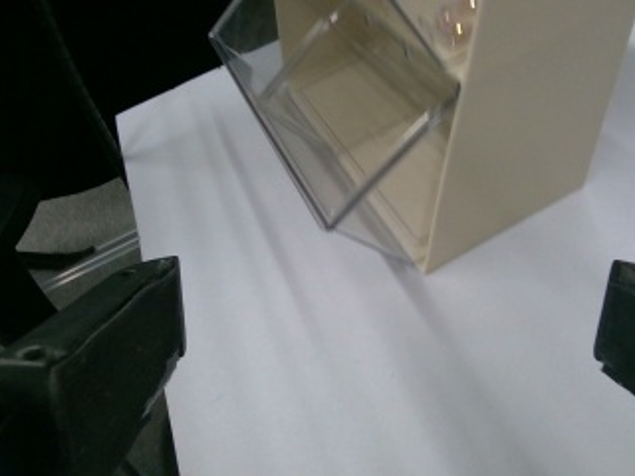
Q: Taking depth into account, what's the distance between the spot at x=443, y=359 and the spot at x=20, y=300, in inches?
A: 16.9in.
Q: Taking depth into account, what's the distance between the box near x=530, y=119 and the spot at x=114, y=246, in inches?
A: 53.4in.
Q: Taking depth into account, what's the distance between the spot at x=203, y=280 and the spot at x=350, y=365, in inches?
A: 5.2in.
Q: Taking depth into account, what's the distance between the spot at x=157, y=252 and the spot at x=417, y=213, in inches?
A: 8.2in.
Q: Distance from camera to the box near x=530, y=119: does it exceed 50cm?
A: No.
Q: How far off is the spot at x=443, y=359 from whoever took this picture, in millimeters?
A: 240mm.
